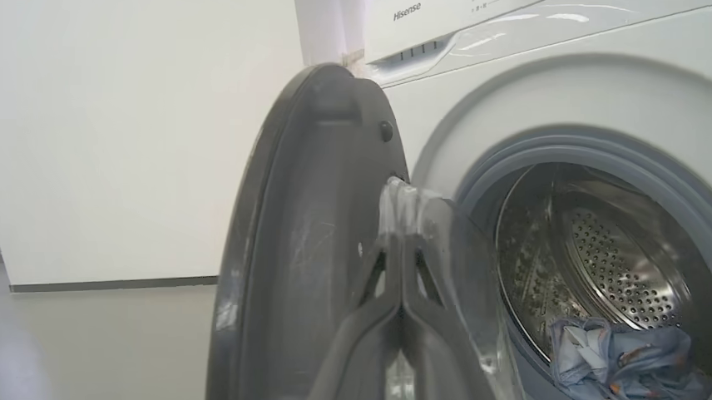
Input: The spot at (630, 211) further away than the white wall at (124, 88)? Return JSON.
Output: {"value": false}
